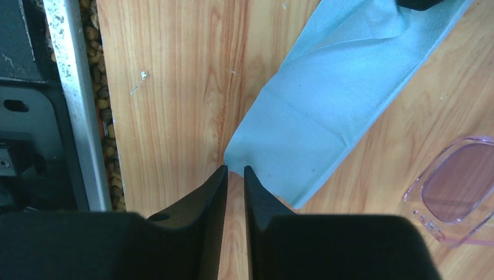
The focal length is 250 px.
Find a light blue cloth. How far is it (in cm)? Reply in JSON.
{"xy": [367, 41], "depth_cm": 12.0}
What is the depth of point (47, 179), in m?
0.147
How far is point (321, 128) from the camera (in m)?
0.142
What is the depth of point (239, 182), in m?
0.163
